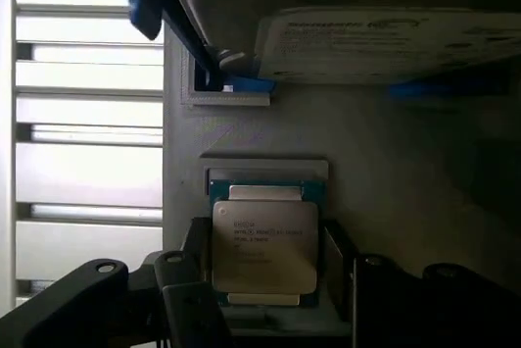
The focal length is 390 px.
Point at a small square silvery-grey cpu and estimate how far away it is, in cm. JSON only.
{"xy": [264, 241], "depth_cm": 14.3}
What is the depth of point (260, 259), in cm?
14.3
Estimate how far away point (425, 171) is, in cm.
17.7
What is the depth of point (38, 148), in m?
0.191
